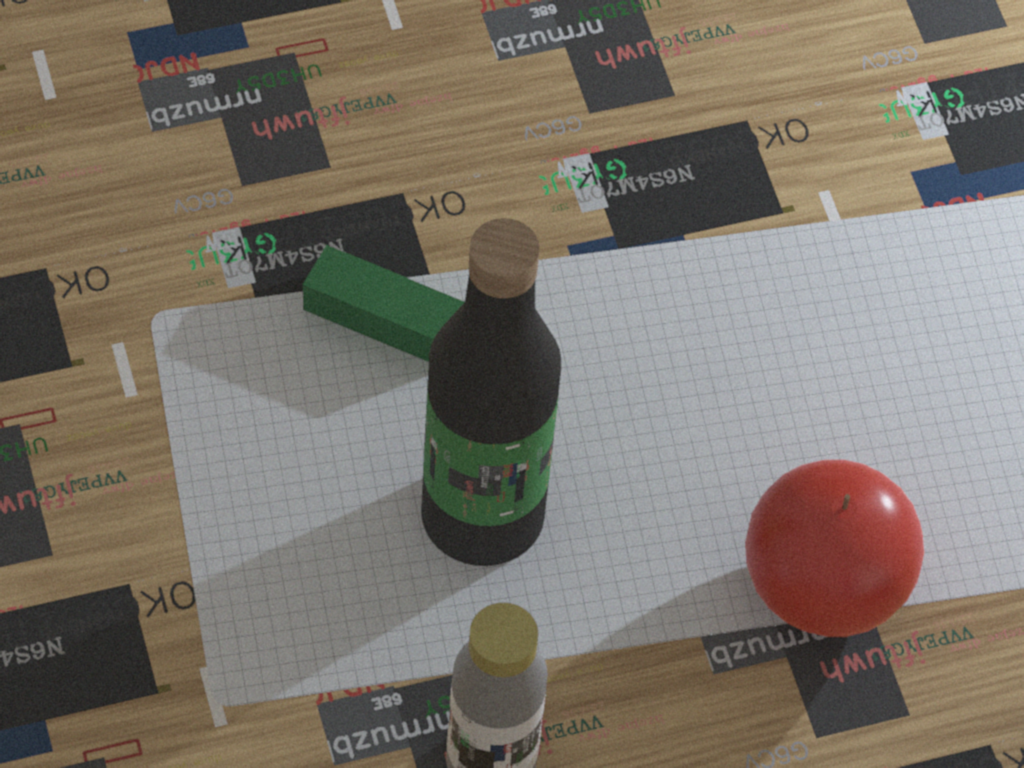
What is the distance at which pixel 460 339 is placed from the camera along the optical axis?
160.2 cm

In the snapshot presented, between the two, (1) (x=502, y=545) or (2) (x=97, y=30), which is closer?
(1) (x=502, y=545)

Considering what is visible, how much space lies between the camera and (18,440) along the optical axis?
1760mm

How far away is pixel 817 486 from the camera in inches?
66.17

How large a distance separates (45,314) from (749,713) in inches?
15.86

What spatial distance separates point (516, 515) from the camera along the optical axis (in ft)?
5.579

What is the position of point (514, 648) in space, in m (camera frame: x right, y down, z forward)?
(0.001, 0.114, 1.571)

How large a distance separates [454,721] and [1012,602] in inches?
11.47

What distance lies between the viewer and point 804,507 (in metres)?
1.675

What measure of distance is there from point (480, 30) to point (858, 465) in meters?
0.352

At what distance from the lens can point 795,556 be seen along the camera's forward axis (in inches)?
65.77

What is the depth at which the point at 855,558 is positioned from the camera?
1.666 m

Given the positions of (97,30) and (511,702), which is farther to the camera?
(97,30)

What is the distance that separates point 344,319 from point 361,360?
0.022 metres

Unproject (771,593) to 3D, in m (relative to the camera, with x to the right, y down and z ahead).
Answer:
(0.121, 0.097, 1.686)

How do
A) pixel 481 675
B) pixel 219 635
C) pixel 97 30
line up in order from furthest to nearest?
1. pixel 97 30
2. pixel 219 635
3. pixel 481 675

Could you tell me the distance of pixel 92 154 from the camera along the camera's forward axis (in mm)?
1849

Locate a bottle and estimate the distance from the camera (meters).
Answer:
(497, 692), 1.587 meters
